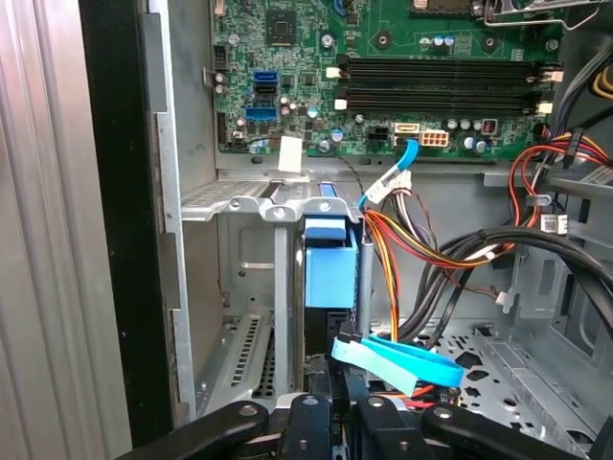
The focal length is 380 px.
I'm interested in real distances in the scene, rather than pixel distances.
Query: What's the length of the vector from pixel (419, 436) to pixel (470, 339)? Tell me briefly.
Result: The straight-line distance between pixel (419, 436) and pixel (470, 339) is 258 mm.
Query: I want to know how far the disk at (330, 267) is from the camera. Tell me briefly.
Result: The disk at (330, 267) is at a depth of 160 mm.
Query: Compare the depth of pixel (470, 339) and pixel (211, 356); which is closer to the camera? Tell me briefly.
Result: Depth-wise, of pixel (470, 339) and pixel (211, 356), the nearer is pixel (211, 356).
Query: Where along the depth axis is pixel (261, 69), counting from the camera? Tell me briefly.
Result: The z-distance from the camera to pixel (261, 69) is 271 mm.
Query: How much farther off is pixel (449, 291) than pixel (287, 383)? Answer in a sentence.
Result: The depth of pixel (449, 291) minus the depth of pixel (287, 383) comes out to 149 mm.
Query: Give the depth of pixel (419, 436) relative to the camera. Tell me briefly.
Result: Pixel (419, 436) is at a depth of 92 mm.
Query: Compute the depth of pixel (279, 236) in camera coordinates. Tell me briefly.
Result: The depth at pixel (279, 236) is 159 mm.
